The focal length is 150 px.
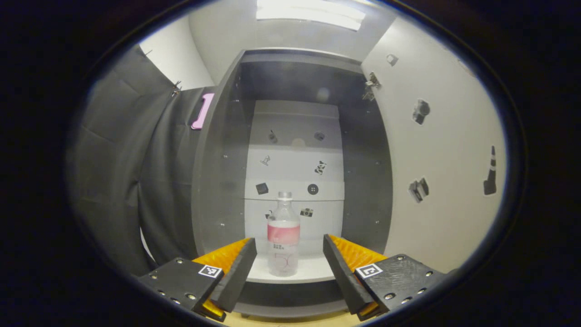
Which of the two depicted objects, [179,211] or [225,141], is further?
[179,211]

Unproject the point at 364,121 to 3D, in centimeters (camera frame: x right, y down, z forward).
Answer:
(22.2, -14.6, 37.3)

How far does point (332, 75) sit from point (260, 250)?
0.660 metres

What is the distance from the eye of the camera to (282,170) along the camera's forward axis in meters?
0.525

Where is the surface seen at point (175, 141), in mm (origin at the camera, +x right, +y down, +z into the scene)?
(-739, -172, 716)

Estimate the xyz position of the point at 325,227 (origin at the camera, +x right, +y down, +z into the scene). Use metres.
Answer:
(0.131, 0.264, 0.480)

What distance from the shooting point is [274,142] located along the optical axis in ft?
1.808

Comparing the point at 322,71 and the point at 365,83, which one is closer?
the point at 365,83

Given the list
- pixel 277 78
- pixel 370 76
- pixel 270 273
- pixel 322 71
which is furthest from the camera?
pixel 277 78

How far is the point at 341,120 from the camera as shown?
561mm

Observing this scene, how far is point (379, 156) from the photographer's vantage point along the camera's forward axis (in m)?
0.309

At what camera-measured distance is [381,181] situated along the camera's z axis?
0.292m

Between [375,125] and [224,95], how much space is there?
372 mm

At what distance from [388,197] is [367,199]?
0.100 meters

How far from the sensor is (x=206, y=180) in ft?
0.733

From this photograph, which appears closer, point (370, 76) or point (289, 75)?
point (370, 76)

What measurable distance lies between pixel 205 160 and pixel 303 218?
1.316 feet

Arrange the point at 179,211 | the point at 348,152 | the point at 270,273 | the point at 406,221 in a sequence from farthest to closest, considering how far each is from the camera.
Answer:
the point at 179,211 → the point at 348,152 → the point at 270,273 → the point at 406,221

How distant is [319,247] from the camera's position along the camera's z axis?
39.0 cm

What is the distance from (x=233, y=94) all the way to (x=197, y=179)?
0.255m

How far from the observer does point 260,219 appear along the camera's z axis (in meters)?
0.476

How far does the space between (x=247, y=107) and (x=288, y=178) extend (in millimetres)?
324

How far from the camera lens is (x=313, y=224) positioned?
48.2 cm
